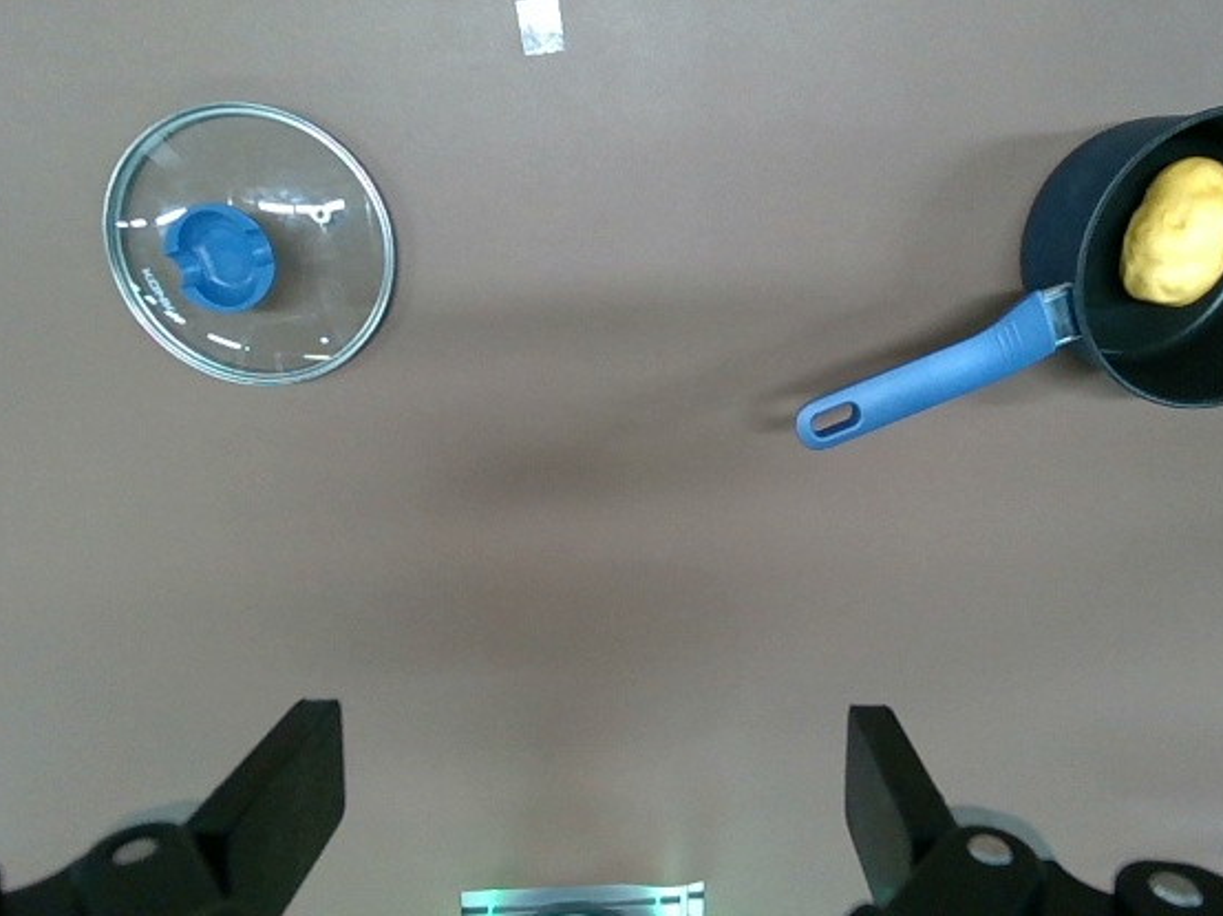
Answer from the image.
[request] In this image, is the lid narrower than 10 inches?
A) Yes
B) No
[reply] A) Yes
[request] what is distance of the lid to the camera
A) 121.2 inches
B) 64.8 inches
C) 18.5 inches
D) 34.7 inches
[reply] C) 18.5 inches
